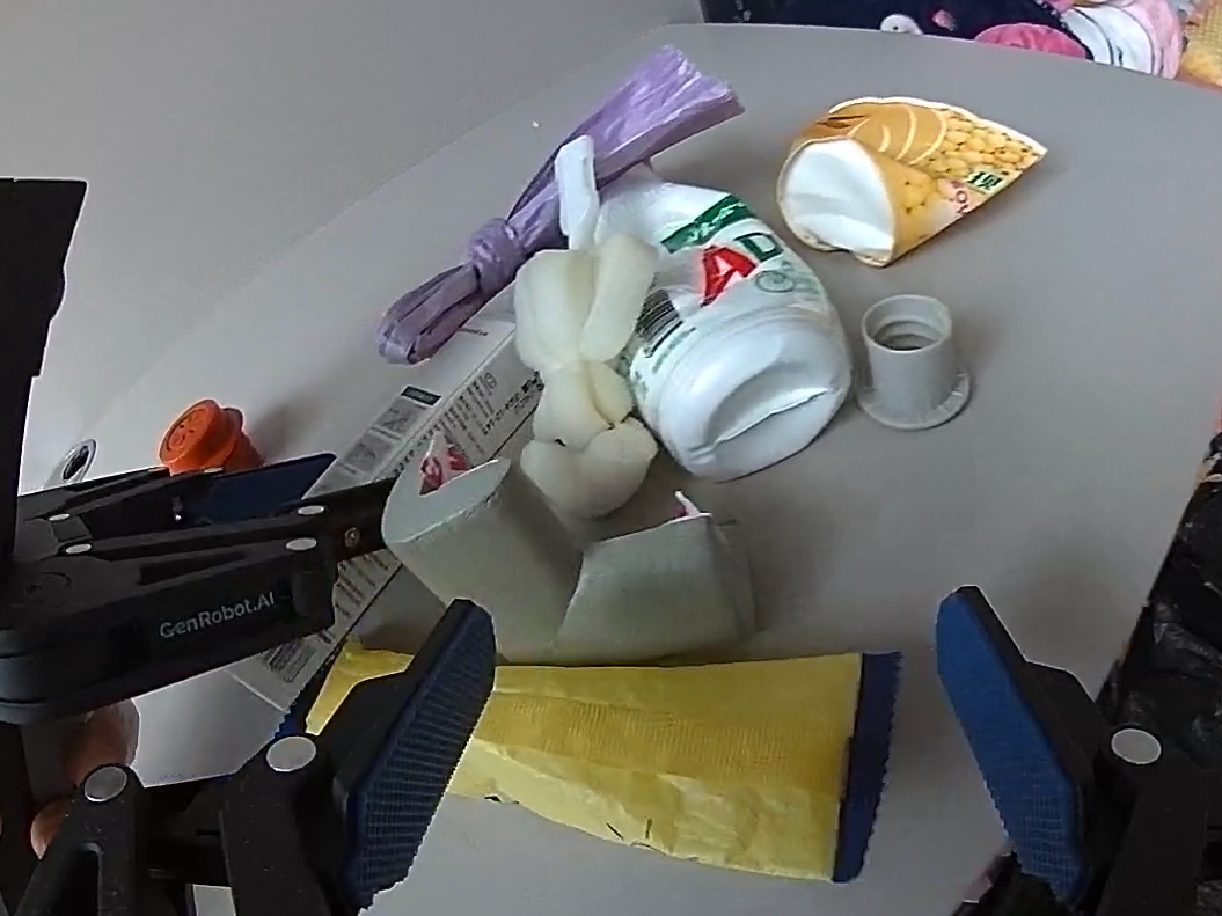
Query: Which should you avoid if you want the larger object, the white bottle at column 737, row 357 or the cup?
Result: The cup
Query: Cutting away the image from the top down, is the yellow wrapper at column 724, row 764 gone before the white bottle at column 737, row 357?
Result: No
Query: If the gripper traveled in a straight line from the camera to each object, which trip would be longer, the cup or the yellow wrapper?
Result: The cup
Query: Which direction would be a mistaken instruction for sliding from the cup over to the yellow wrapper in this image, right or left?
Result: Right
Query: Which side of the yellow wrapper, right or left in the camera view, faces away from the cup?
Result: Left
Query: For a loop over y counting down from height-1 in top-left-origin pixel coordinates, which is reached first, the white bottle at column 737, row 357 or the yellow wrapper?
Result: The yellow wrapper
